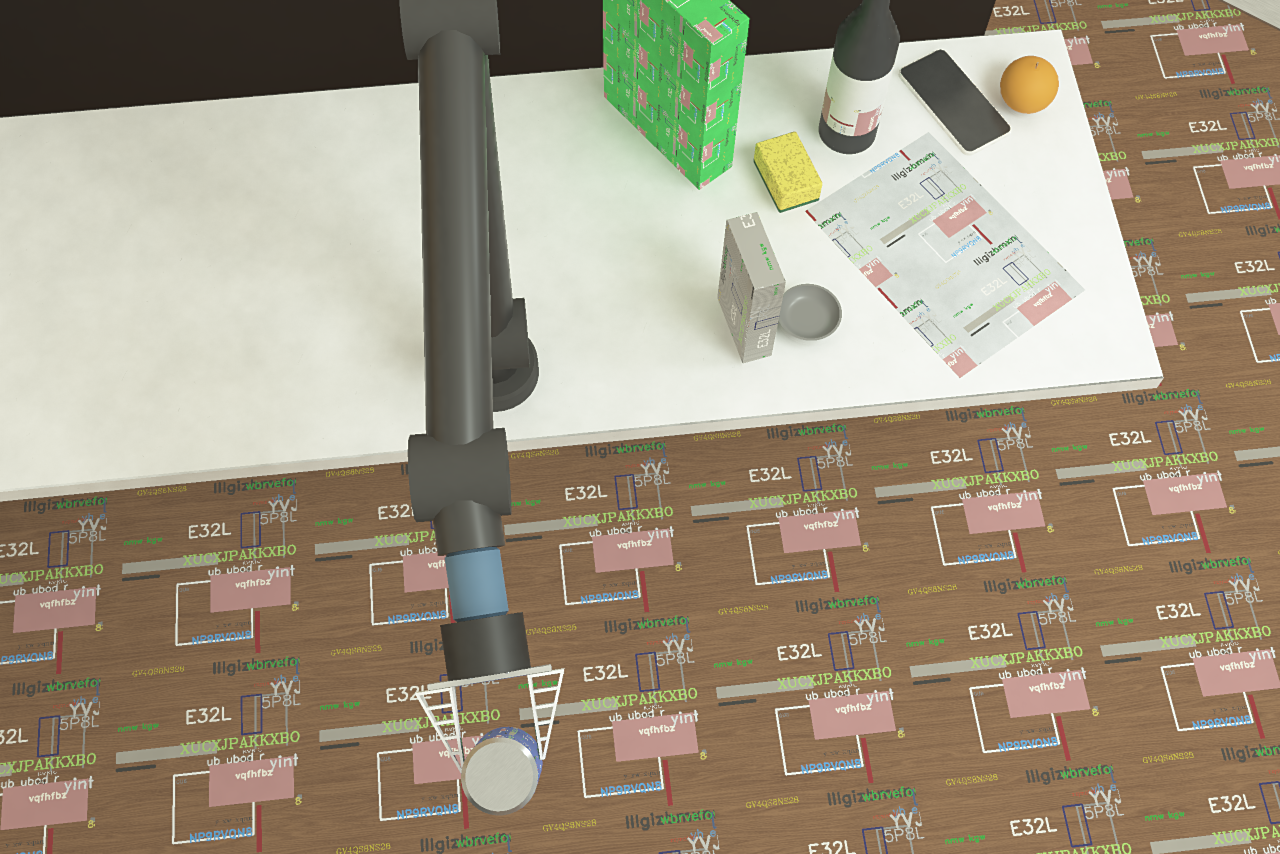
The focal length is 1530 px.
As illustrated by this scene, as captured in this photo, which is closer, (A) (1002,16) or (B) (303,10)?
(B) (303,10)

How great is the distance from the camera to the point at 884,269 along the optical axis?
75.16 inches

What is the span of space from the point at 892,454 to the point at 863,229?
0.64 meters

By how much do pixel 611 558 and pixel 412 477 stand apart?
1.07 metres

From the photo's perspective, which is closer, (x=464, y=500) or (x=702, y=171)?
(x=464, y=500)

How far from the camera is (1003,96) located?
1993mm

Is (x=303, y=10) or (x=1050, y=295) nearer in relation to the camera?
(x=1050, y=295)

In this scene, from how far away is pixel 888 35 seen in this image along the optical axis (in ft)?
5.91

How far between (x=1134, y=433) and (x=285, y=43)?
4.865 feet

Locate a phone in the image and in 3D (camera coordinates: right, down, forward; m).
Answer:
[954, 102], at (0.415, -0.428, 2.012)

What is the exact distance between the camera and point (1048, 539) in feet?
7.96

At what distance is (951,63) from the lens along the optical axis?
2.04 meters

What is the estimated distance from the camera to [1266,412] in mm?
2530

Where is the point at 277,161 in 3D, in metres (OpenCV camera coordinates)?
(-0.468, -0.342, 1.967)

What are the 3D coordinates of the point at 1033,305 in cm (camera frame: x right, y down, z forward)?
(48.8, -15.1, 189.0)

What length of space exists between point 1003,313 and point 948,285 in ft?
0.25

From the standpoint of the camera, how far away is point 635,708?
230.1 centimetres

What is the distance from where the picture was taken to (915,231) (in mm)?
1934
